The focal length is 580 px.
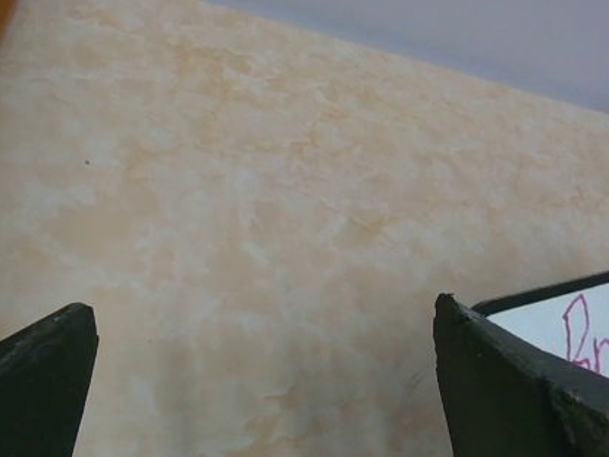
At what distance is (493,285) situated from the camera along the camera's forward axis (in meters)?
0.53

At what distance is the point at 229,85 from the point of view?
0.52 metres

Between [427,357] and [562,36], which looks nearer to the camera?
[427,357]

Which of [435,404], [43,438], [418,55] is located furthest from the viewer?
[418,55]

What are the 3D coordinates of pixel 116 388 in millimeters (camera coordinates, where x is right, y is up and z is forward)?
(-110, -94, 326)

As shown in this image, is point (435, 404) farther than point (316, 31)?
No

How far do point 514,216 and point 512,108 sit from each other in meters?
0.19

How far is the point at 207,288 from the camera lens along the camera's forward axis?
39.2 centimetres

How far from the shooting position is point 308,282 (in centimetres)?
43.5

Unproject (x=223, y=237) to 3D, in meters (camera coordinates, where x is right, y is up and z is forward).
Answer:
(-0.061, -0.007, 0.424)

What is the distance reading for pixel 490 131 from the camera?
0.68 meters

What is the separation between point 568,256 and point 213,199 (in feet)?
1.25

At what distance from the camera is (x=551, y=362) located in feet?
0.34

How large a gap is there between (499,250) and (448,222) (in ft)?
0.19

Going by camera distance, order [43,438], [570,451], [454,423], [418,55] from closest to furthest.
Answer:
[570,451], [43,438], [454,423], [418,55]

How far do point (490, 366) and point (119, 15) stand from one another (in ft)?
1.62

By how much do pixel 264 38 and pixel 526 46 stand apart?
13.55 inches

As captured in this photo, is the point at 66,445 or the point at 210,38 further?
the point at 210,38

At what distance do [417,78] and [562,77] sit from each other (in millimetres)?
242

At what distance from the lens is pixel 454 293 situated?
49.9 centimetres

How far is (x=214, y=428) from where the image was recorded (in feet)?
1.11

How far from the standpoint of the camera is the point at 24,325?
323 millimetres

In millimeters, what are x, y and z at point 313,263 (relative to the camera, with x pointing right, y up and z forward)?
(6, -27, 448)
